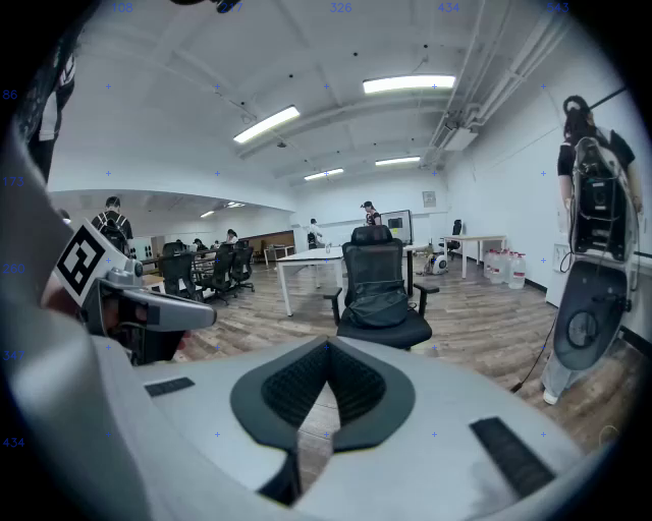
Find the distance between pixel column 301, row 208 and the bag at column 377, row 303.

19.4 feet.

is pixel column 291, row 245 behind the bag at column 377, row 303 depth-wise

Yes.

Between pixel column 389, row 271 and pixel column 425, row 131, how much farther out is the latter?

5.6 feet.

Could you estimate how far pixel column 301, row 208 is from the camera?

20.2 feet.

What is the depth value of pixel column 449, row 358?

2.8 feet.

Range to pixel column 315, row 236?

16.3 feet.

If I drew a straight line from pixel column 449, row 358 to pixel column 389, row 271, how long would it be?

2.9 feet.

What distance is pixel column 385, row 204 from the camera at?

16.9 feet.

